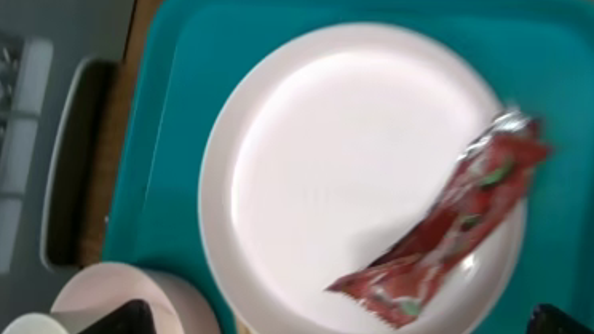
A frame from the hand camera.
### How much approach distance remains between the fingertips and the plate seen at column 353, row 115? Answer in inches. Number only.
8.0

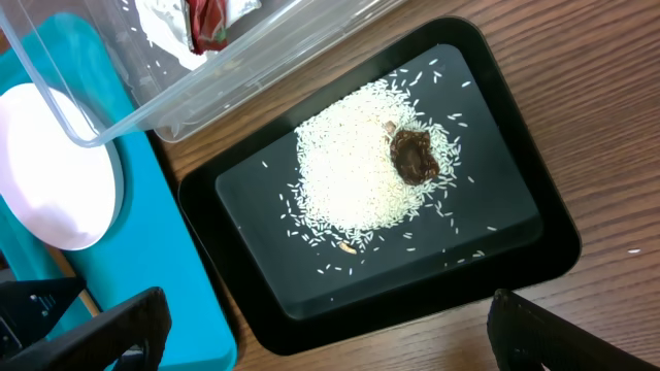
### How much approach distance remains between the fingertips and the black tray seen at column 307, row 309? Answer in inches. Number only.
7.0

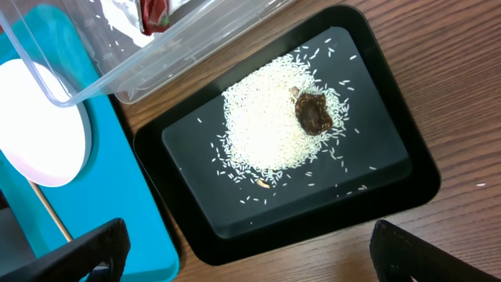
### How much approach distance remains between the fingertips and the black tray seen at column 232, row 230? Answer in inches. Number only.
7.1

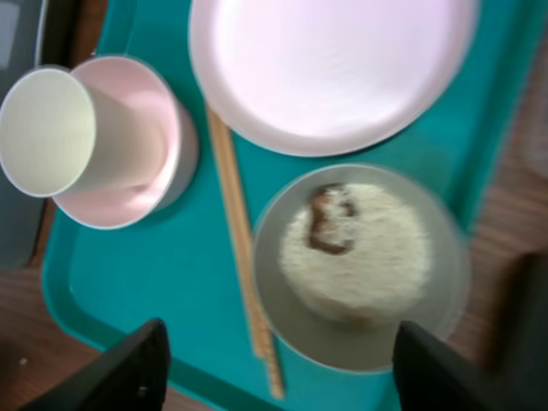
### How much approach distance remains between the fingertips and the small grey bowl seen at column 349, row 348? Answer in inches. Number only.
3.8

